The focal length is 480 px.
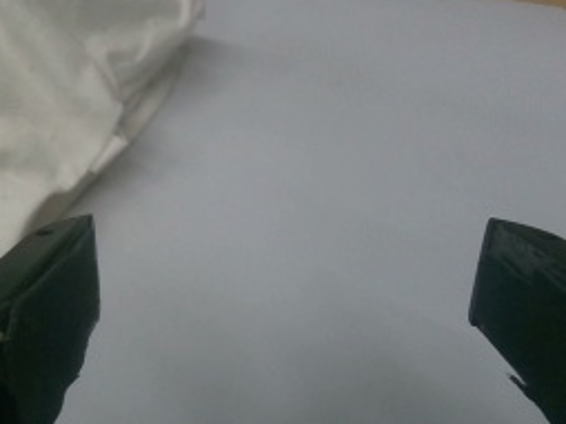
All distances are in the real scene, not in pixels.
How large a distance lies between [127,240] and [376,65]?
189 millimetres

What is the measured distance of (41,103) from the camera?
212mm

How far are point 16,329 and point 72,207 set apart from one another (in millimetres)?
177

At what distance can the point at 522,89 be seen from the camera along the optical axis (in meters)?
0.283

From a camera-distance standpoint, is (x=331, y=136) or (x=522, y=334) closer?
(x=522, y=334)

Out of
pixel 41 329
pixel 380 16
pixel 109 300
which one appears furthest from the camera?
pixel 380 16

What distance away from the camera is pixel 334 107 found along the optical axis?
10.87 inches

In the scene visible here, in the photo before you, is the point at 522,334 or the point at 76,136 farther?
the point at 76,136

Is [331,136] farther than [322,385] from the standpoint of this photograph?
Yes

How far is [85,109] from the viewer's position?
21.7 cm

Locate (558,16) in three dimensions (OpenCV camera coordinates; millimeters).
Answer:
(182, -130, 341)

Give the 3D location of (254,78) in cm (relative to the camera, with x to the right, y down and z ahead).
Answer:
(-1.8, -8.2, 29.9)

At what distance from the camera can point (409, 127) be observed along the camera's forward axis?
261 mm

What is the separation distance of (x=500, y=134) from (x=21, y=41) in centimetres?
23.6

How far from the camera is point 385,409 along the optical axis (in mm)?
159

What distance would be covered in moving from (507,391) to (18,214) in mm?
199

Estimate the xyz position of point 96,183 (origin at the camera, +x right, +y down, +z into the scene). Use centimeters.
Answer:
(-9.4, -1.5, 23.7)

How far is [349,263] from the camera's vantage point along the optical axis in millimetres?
200

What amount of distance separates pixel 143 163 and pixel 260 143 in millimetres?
62

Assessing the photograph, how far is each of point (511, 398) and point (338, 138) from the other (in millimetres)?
144

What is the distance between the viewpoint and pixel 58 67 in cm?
21.5

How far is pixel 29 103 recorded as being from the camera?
8.28 inches

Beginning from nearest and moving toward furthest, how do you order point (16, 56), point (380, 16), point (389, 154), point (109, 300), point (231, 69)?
point (109, 300)
point (16, 56)
point (389, 154)
point (231, 69)
point (380, 16)
